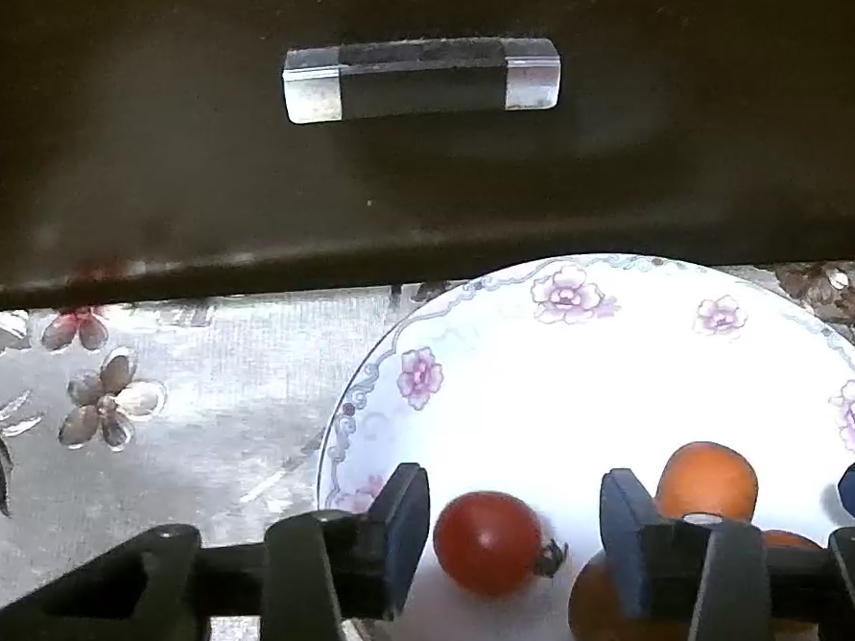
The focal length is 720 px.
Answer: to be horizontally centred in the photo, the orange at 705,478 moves left.
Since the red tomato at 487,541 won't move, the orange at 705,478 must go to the left in the image to meet it.
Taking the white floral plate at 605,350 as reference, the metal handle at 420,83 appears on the left side in the photo.
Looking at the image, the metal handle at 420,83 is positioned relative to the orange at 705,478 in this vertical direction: up.
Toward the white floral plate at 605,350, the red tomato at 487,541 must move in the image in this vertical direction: up.
